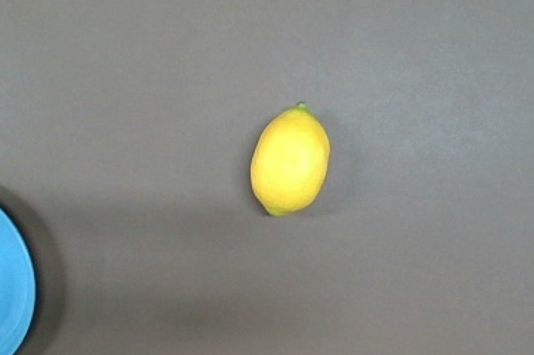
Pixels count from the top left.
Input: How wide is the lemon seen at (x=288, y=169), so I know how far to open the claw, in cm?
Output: 7.2 centimeters.
